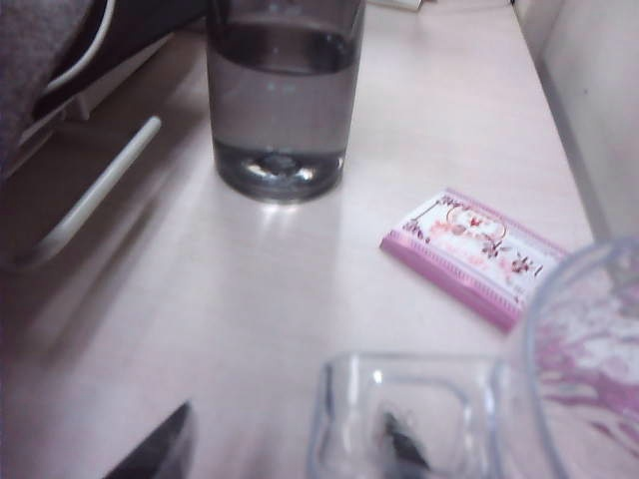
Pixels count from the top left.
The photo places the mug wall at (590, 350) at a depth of 19.1 centimetres.
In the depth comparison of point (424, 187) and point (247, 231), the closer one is point (247, 231).
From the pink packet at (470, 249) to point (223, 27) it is 14.3 centimetres.
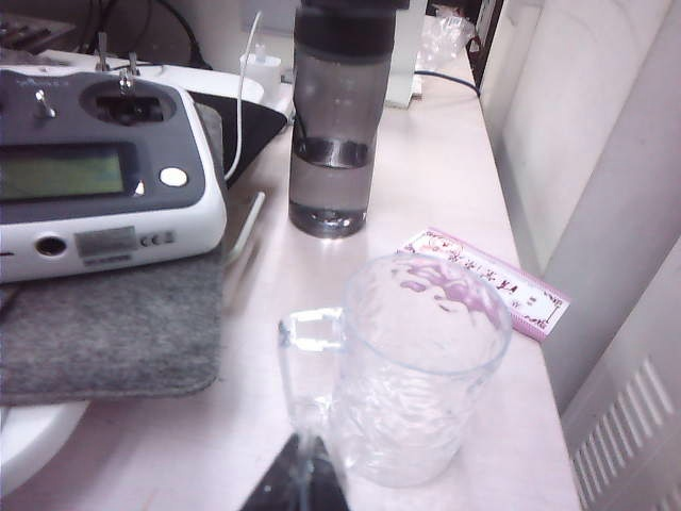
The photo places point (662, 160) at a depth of 36.0 centimetres.
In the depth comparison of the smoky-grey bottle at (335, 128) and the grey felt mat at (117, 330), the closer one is the grey felt mat.
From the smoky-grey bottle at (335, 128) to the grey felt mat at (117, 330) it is 20.8 centimetres.
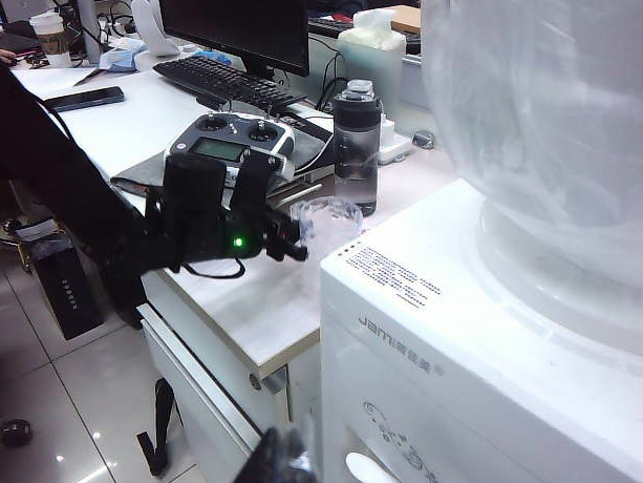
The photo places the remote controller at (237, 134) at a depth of 74.1 centimetres.
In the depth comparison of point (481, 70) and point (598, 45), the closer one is point (598, 45).
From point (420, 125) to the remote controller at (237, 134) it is 42.9 centimetres.
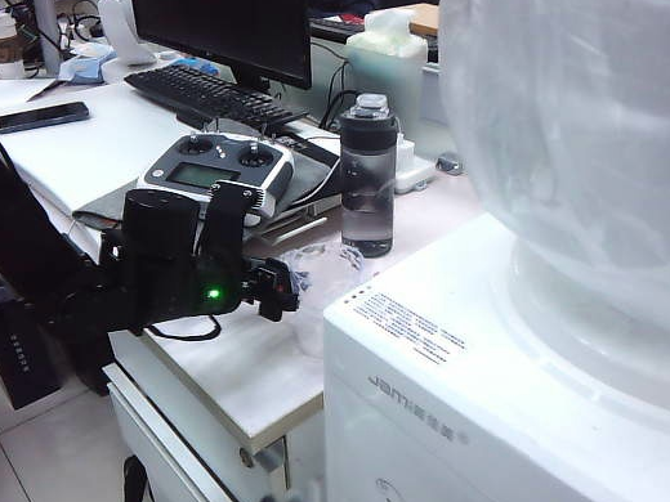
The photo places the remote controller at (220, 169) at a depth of 74.7 centimetres.
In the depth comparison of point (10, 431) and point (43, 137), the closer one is point (43, 137).
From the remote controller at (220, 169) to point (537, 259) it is 49.9 centimetres.
